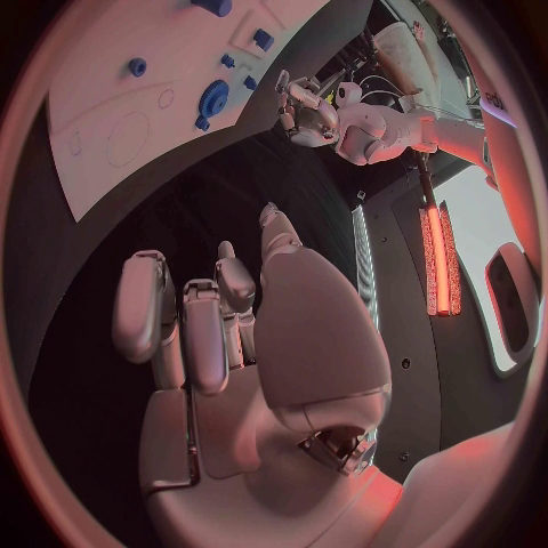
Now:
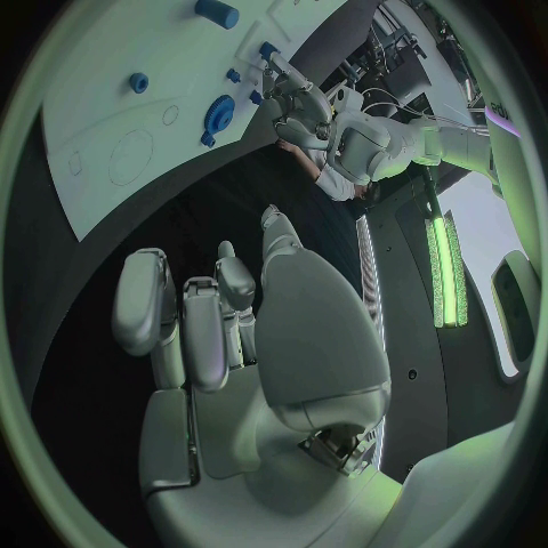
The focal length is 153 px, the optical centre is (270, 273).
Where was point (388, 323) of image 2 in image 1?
[383, 312]
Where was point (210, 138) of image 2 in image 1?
[205, 122]
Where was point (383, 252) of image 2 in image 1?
[378, 243]
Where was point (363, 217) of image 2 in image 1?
[359, 208]
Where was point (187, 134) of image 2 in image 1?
[182, 117]
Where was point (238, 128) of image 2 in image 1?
[232, 113]
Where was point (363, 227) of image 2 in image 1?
[358, 217]
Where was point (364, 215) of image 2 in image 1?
[360, 205]
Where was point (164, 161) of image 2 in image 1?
[160, 144]
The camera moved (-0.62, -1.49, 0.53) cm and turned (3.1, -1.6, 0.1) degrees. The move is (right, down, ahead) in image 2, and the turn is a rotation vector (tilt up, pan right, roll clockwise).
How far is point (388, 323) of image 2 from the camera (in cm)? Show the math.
Match in image 1: (383, 312)
Lens distortion: too large to triangulate
Depth ~ 113.7 cm
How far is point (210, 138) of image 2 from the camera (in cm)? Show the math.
Match in image 1: (205, 122)
Lens distortion: too large to triangulate
Depth ~ 22.0 cm
